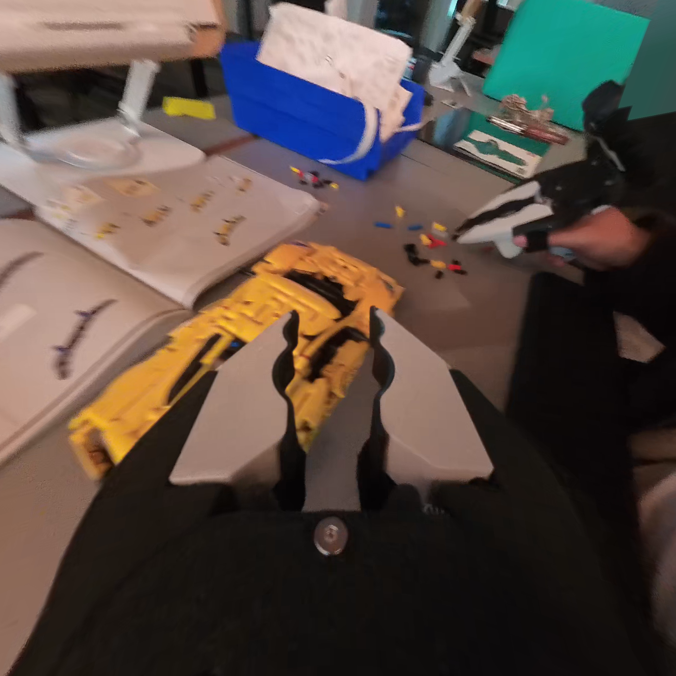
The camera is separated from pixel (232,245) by 31.1 centimetres.
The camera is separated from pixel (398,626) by 4.0 centimetres.
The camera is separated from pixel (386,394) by 8.4 centimetres.
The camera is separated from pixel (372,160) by 43.3 centimetres.
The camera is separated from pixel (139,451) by 6.8 centimetres.
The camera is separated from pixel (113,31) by 25.5 centimetres.
